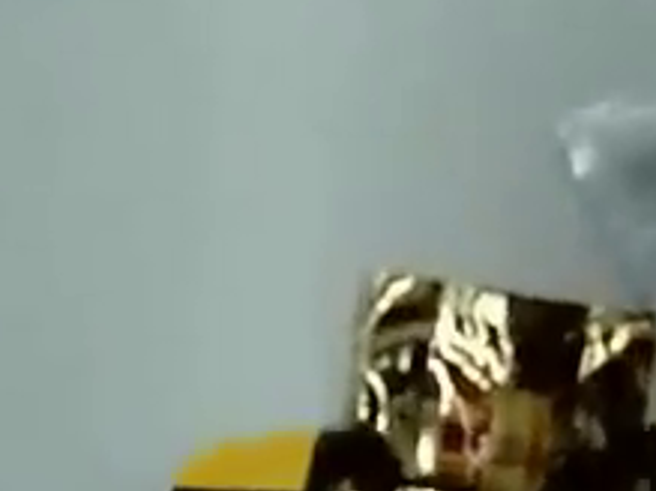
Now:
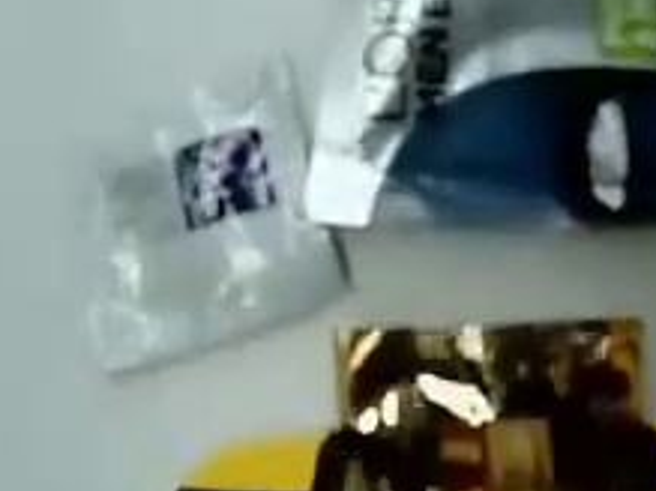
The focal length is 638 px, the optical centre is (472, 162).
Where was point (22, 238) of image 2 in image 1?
[516, 261]
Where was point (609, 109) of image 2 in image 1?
out of view
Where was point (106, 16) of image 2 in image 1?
[546, 7]
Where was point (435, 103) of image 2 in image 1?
out of view
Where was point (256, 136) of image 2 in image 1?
out of view
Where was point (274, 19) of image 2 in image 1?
out of view
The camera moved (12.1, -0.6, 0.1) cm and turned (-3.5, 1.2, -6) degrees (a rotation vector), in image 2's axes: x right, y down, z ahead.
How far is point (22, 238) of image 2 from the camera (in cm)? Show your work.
Same point in image 1: (516, 261)
Lens distortion: too large to triangulate
Depth by eye ≈ 13.4 cm
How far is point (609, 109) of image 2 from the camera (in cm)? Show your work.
Same point in image 1: out of view, so can't triangulate
Depth by eye ≈ 14.4 cm
